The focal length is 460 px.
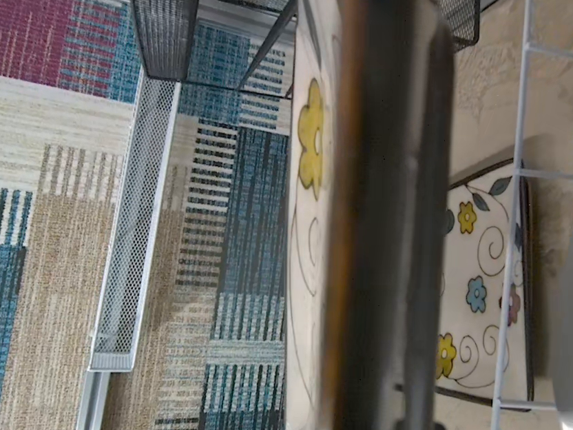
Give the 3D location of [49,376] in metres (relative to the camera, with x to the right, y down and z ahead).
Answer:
(-0.310, 0.204, 0.731)

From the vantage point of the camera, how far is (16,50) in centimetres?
72.7

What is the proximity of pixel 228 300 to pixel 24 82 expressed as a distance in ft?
1.331

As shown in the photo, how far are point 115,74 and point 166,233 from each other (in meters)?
0.234

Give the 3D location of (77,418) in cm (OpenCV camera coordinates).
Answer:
(-27.7, 26.2, 73.6)

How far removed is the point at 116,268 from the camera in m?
0.718

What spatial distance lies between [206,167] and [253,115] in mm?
110

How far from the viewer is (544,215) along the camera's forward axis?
39.5cm

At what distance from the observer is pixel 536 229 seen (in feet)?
1.317

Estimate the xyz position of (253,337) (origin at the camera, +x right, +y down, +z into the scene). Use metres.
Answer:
(-0.043, 0.183, 0.790)

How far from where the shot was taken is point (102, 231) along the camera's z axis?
74.8 cm

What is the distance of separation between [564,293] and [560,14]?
36.4 centimetres

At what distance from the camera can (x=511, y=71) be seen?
18.35 inches

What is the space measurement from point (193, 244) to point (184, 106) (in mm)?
202

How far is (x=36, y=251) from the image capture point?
0.729 metres

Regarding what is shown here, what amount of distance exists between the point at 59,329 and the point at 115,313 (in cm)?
8.3

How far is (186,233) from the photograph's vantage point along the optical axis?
0.771 meters

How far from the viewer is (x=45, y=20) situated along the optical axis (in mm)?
735
